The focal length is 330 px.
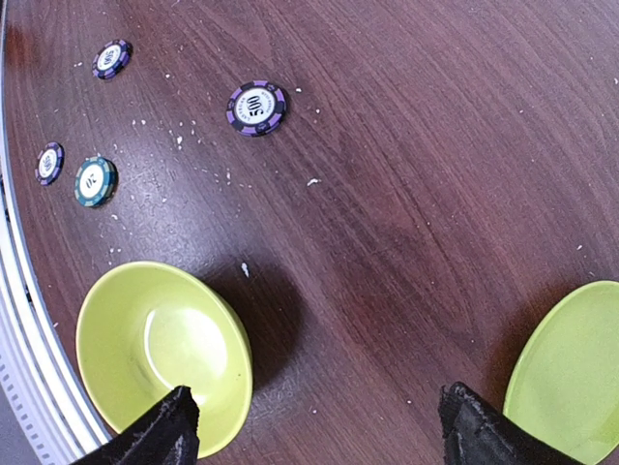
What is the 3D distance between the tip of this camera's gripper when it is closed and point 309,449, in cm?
13.0

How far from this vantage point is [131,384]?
0.573ft

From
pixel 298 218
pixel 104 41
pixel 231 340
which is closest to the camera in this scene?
pixel 231 340

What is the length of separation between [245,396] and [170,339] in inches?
2.98

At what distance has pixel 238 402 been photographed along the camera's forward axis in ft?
0.51

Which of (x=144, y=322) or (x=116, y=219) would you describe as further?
(x=116, y=219)

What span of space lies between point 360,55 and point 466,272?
16.4 cm

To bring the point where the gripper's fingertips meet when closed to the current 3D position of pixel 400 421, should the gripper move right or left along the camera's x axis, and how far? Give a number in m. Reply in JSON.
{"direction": "right", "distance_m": 0.054}

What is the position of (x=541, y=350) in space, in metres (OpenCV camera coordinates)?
(0.148, 0.078, 0.169)

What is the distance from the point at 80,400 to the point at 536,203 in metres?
0.38

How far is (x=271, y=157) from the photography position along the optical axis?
208 mm

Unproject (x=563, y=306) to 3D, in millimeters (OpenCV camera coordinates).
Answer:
(158, 48, 163)

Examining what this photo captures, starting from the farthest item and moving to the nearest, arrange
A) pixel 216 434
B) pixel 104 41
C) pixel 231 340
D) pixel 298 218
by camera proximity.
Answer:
pixel 104 41 > pixel 298 218 > pixel 231 340 > pixel 216 434

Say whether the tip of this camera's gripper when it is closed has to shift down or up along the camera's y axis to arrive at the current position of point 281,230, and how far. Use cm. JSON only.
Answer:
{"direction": "up", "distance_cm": 5.5}

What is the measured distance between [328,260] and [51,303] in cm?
23.8

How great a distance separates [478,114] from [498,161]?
35 mm

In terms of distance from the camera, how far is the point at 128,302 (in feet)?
0.57

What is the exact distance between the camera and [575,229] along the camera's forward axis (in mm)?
183

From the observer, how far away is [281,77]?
0.21 metres

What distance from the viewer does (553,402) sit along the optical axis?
167 millimetres

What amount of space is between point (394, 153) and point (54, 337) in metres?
0.31

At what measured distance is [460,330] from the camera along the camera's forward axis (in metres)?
0.18

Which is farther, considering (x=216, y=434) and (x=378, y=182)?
(x=378, y=182)

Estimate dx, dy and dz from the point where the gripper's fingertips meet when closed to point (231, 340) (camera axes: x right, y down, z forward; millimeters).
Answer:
(-50, 10, 89)

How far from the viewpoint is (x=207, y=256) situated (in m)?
0.20

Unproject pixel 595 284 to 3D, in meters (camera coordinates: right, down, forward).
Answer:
(0.187, 0.036, 0.161)

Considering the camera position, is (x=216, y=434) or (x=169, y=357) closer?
(x=216, y=434)
